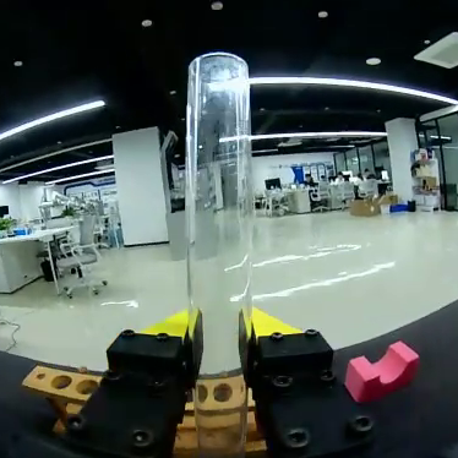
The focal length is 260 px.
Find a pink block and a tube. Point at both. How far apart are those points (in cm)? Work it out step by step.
Pink block: pixel (370, 381), depth ≈ 19.3 cm
Tube: pixel (221, 206), depth ≈ 8.7 cm
Gap in the image plane ≈ 22.6 cm
Depth gap = 19.3 − 8.7 = 10.6 cm
Total distance = √(gap in the image plane² + depth gap²) = √(22.6² + 10.6²) = 25.0 cm
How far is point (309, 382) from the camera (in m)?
0.063
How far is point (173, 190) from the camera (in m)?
5.361
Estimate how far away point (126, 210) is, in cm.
482.9
